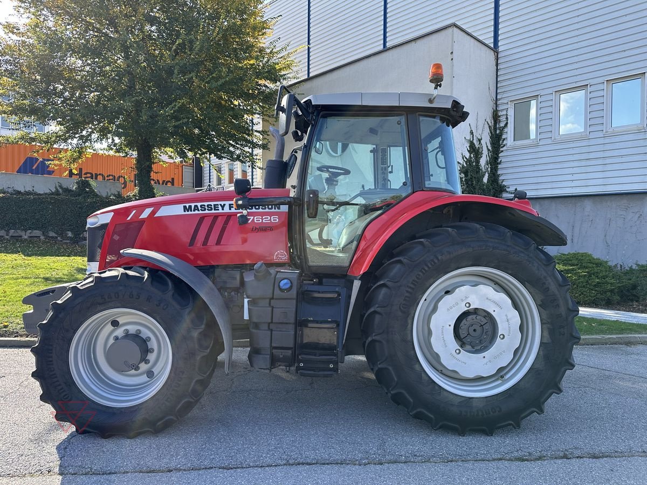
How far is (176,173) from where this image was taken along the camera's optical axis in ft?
96.1

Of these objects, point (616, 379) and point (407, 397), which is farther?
point (616, 379)

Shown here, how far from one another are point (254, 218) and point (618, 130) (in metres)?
9.44

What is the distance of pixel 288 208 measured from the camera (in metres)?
3.28

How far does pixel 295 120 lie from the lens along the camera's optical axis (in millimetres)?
3322

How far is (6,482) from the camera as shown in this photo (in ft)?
7.39

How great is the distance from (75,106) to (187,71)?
131 inches

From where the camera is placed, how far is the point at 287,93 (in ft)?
10.7

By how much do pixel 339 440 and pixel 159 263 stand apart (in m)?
1.63

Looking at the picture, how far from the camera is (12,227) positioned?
13484 millimetres

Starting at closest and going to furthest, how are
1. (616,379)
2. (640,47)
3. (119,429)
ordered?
(119,429) → (616,379) → (640,47)

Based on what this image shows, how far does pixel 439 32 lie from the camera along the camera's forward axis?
9.95m

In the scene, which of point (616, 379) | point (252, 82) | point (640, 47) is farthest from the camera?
point (252, 82)

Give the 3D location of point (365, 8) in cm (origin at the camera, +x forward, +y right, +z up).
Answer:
(1470, 142, 787)

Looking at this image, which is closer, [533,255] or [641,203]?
[533,255]

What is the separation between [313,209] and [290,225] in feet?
0.91

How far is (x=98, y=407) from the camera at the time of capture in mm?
2781

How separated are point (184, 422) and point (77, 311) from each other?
3.31 feet

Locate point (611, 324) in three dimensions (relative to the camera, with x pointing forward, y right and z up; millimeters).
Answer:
(6250, 4114, -1166)

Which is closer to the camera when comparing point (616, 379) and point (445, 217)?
point (445, 217)

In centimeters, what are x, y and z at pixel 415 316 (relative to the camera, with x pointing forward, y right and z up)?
(284, 60, -48)

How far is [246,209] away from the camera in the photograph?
3.23 meters

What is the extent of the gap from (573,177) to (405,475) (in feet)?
32.3
